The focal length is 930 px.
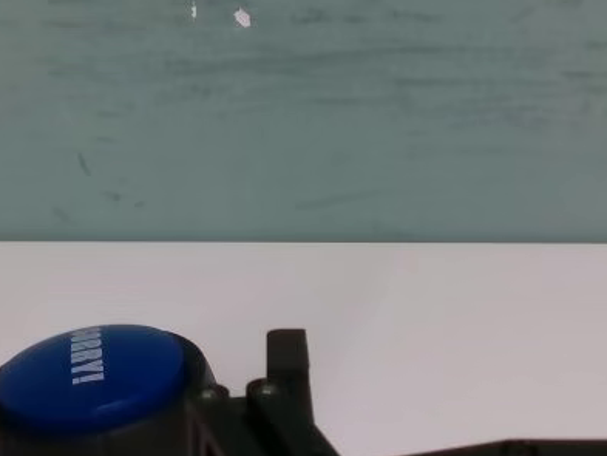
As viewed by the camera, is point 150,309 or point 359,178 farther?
point 359,178

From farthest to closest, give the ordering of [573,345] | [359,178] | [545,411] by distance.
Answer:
[359,178] → [573,345] → [545,411]

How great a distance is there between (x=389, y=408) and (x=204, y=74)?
0.755ft

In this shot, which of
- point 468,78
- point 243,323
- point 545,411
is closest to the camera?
point 545,411

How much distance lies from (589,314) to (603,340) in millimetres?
25

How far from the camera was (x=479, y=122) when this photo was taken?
47.7cm

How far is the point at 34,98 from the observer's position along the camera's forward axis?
0.529 metres

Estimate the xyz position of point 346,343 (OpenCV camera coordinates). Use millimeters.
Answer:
(18, 49, 400)

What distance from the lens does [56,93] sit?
1.723ft

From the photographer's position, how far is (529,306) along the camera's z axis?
1.380 feet

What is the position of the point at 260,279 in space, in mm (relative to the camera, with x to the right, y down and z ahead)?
(-22, 26, 474)

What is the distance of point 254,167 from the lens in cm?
51.4

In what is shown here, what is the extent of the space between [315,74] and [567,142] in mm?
131

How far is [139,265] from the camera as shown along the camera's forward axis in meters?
0.507

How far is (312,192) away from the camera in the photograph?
1.677ft

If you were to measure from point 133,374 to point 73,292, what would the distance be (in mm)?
181

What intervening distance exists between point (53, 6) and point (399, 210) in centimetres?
21.9

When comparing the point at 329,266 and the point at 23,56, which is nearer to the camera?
the point at 329,266

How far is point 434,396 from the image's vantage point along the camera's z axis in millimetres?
354

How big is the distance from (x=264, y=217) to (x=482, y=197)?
11.9 cm

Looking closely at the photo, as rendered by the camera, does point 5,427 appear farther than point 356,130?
No

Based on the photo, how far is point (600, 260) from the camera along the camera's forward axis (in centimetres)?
46.3

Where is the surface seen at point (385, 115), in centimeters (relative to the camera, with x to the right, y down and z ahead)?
(4.2, -5.9, 48.7)
